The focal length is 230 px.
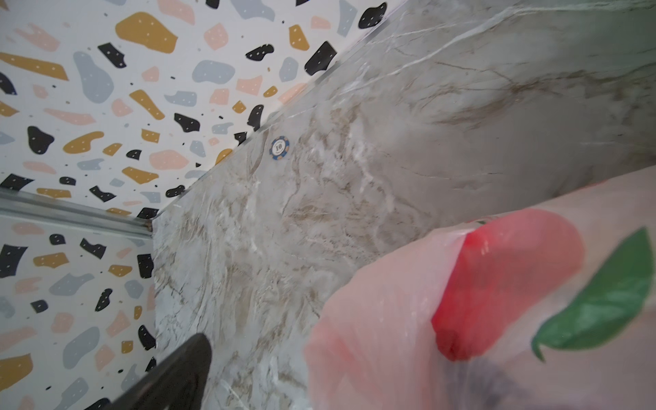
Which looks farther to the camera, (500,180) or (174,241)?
(174,241)

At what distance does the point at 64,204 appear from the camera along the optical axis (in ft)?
1.41

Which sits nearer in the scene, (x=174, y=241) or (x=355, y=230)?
(x=355, y=230)

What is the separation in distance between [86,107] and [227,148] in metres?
0.20

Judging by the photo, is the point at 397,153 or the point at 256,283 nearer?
the point at 397,153

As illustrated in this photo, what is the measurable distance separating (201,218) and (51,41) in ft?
0.90

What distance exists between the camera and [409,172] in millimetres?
277

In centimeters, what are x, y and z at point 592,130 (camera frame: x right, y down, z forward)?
(24.4, -7.4, 20.8)

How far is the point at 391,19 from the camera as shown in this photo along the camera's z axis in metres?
0.35

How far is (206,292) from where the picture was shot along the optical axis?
0.39 meters

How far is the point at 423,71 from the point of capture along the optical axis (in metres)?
0.30

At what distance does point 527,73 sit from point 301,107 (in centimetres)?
29.5

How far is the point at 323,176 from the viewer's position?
0.34 metres

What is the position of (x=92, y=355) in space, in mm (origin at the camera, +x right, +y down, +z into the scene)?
(-400, 223, 394)

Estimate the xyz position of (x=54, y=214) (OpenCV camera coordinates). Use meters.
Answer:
(-0.495, -0.005, 0.420)

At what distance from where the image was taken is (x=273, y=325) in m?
0.31

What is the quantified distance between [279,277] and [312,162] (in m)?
0.17

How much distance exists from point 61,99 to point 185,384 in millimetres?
436

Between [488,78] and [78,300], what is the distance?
2.317ft

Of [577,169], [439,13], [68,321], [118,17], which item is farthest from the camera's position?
[68,321]

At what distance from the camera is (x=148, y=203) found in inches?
20.08

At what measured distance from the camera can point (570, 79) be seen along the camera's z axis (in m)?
0.23

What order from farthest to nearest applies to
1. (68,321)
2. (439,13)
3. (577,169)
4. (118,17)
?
(68,321) → (439,13) → (118,17) → (577,169)
